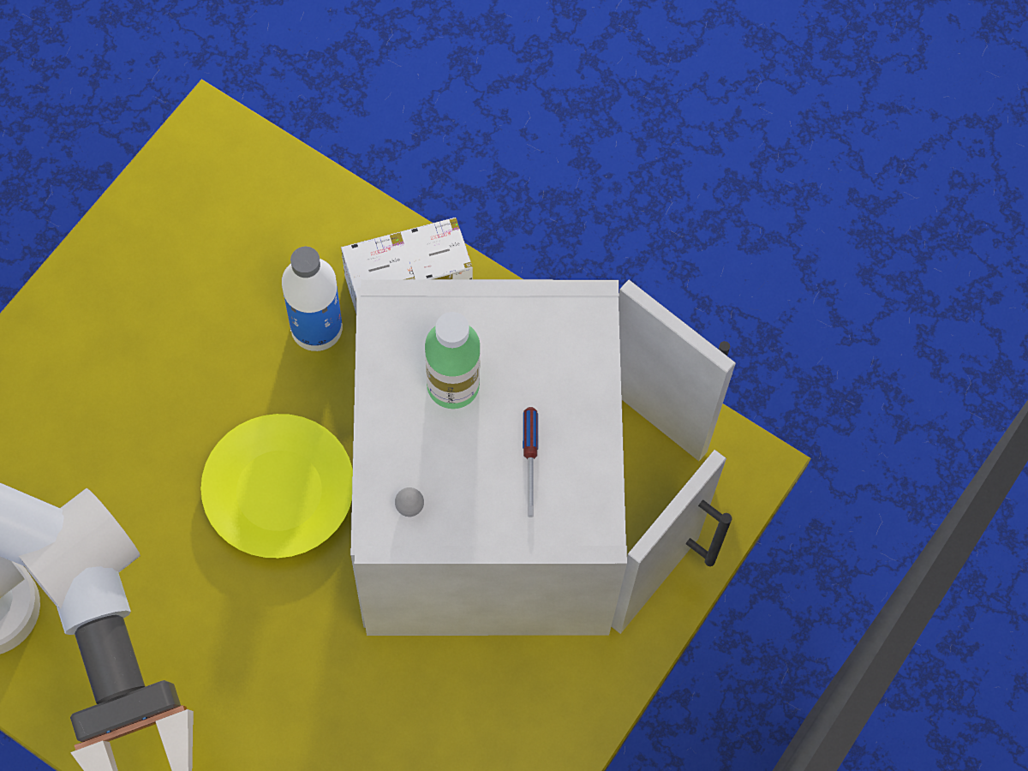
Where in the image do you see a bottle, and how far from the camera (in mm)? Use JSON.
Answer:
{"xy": [452, 361], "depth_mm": 1817}

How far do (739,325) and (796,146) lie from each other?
1.146 feet

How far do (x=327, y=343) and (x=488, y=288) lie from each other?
0.988ft

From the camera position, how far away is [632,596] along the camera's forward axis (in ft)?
6.477

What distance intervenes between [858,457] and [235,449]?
1.304 meters

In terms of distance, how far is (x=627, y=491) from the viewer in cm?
215.2

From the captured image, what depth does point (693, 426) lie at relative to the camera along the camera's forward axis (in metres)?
2.099

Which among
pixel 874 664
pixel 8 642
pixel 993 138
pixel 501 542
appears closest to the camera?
pixel 874 664

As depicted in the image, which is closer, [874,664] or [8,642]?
[874,664]

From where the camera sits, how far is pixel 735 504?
2.149 metres

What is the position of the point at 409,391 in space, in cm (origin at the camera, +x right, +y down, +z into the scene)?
(-10.1, 0.6, 191.8)

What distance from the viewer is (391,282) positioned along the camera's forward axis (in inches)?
77.21

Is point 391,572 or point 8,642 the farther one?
point 8,642

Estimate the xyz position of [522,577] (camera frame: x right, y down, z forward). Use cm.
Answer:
(0.9, 18.3, 189.7)

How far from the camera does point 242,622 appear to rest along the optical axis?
2087 millimetres

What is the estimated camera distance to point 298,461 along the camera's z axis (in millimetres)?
2152

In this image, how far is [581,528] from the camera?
6.133 feet

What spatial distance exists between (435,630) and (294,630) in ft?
0.491

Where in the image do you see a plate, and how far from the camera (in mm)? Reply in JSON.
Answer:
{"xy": [277, 486], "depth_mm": 2141}
